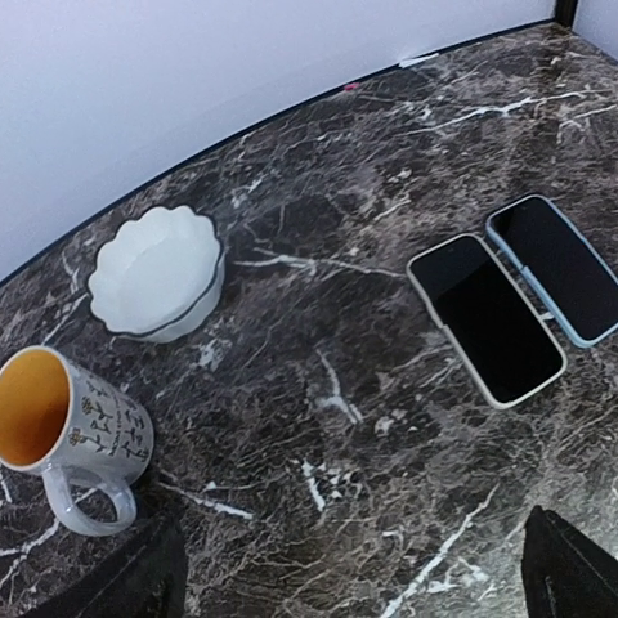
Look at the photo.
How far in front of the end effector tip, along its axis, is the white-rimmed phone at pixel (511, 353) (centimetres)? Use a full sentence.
In the pointing direction, the distance still to close between the jaws and the white-rimmed phone at pixel (511, 353) is 22.7 centimetres.
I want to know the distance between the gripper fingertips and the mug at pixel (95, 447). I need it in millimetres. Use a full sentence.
Measured from the fingertips, the mug at pixel (95, 447) is 237 millimetres away.
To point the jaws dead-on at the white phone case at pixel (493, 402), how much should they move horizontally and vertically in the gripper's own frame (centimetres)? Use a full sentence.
The in-plane displacement from the gripper axis to the white phone case at pixel (493, 402) amounts to 10.9 centimetres to the right and 10.6 centimetres down.
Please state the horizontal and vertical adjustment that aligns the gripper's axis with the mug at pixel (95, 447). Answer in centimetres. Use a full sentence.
In the tool frame, pointing the fingers straight at the mug at pixel (95, 447) calls for a shift of 17.0 centimetres to the left and 10.0 centimetres down.
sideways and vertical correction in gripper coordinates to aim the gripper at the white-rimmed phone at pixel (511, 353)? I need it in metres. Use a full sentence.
The in-plane displacement from the gripper axis to the white-rimmed phone at pixel (511, 353) amounts to 0.127 metres to the right and 0.078 metres down.
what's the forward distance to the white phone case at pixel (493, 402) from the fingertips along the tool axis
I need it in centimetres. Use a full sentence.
Only counting the approach direction, the white phone case at pixel (493, 402) is forward of the fingertip plane by 20.1 centimetres.
